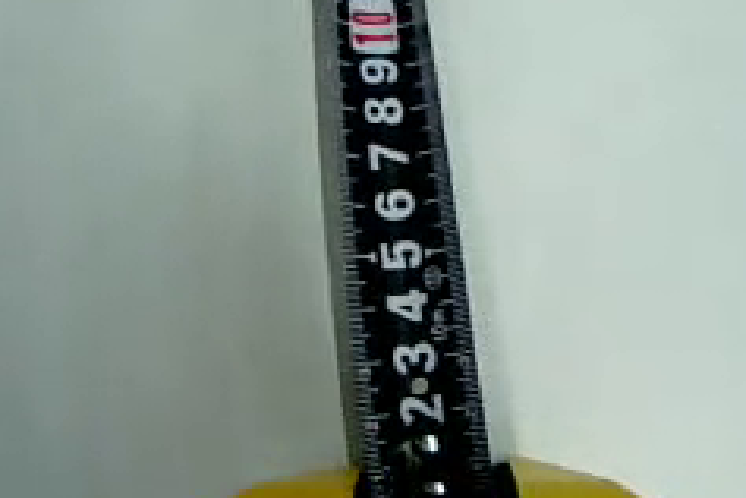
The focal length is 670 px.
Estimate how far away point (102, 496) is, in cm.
12.6
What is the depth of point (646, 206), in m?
0.142
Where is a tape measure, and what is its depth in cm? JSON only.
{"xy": [401, 275], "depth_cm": 12.5}
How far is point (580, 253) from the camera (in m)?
0.140
